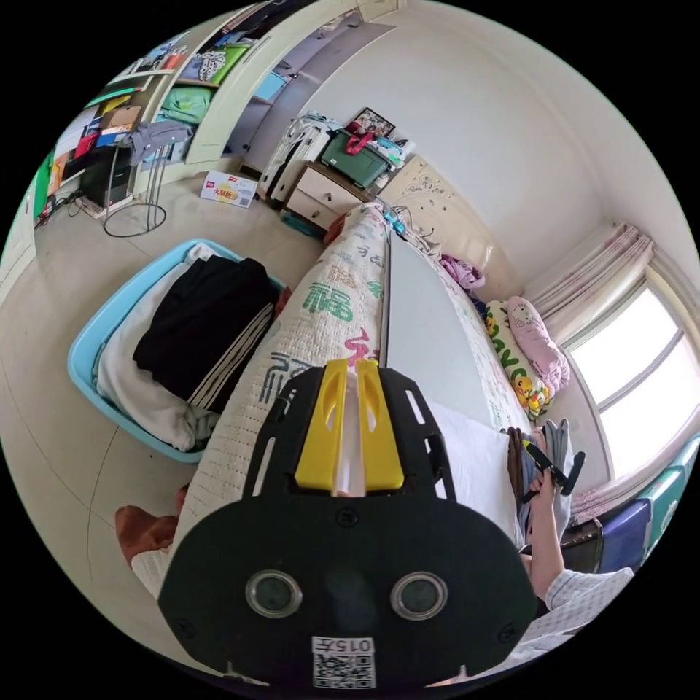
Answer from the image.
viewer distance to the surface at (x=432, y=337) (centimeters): 57
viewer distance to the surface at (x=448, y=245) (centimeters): 185
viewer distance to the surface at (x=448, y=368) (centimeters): 52
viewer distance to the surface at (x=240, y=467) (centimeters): 16
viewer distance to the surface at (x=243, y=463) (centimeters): 17
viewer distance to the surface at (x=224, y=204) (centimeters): 112
